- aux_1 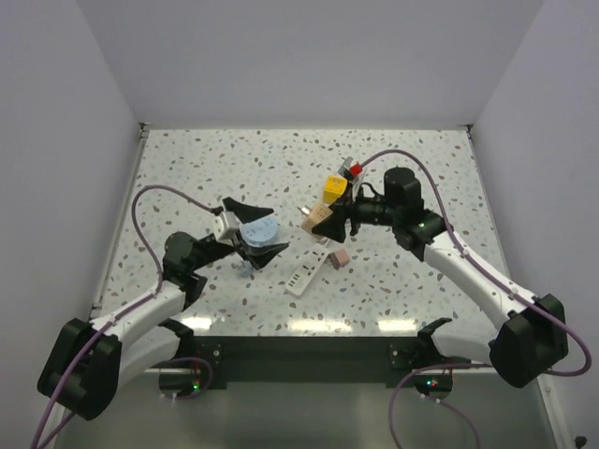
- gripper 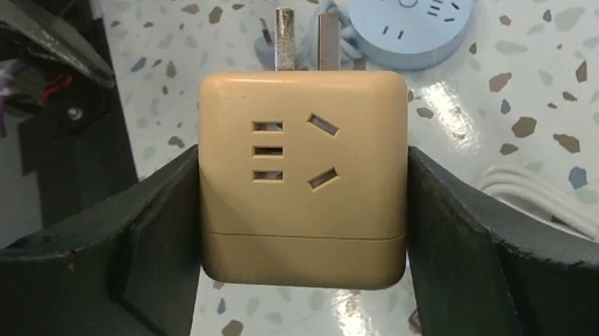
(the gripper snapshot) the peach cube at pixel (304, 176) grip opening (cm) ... 5.3
